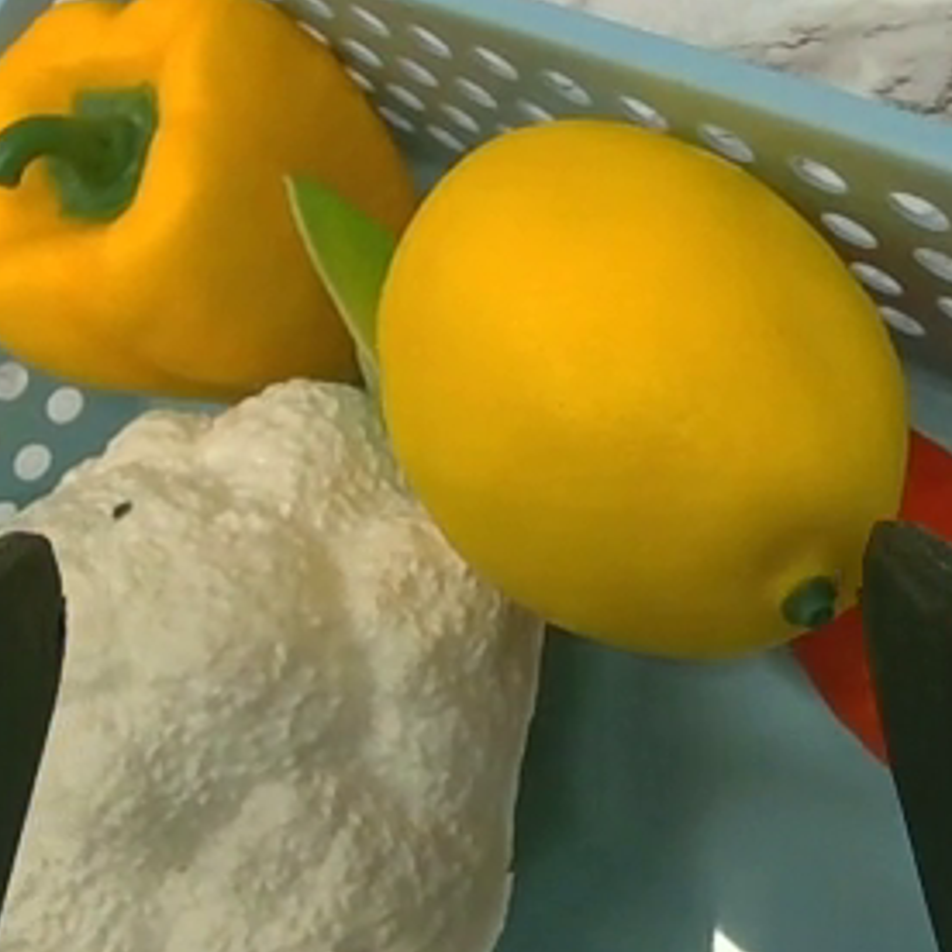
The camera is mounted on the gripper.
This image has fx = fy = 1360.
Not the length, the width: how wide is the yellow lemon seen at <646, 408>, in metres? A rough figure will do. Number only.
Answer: 0.07
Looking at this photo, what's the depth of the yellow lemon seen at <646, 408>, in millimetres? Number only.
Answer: 150
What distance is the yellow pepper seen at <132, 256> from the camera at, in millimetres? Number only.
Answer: 225
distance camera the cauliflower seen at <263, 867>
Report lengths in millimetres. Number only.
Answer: 182
